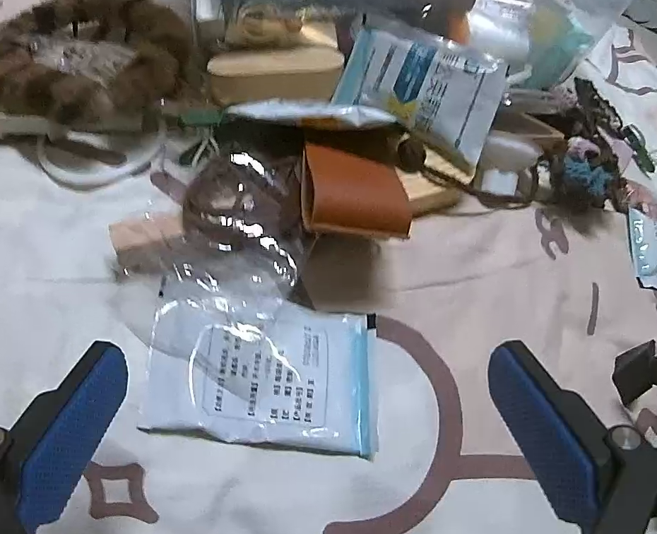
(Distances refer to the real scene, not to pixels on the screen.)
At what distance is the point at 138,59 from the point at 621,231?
34.9 centimetres

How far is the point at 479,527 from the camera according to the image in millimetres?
160

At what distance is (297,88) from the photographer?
0.246m

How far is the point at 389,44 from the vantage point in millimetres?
238

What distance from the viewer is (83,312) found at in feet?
0.564

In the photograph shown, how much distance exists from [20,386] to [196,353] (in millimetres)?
81

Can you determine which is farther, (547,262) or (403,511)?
(547,262)

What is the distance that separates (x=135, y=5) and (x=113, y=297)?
22.5cm

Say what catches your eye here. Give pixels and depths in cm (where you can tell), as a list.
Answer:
- brown leather pouch (354, 191): 18.6 cm
- brown fur ring (83, 56)

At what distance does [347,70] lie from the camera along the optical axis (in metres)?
0.249

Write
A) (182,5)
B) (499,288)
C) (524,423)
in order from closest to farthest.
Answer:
(524,423) → (499,288) → (182,5)

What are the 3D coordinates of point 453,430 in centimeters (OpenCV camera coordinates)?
(5.7, 7.5, 18.2)

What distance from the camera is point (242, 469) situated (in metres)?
0.157

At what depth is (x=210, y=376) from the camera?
173mm

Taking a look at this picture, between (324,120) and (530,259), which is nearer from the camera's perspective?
(324,120)

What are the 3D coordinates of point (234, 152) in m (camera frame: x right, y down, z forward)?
(-0.048, -0.058, 0.214)

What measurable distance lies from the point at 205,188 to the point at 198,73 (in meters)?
0.096

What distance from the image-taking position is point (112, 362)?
0.102 metres
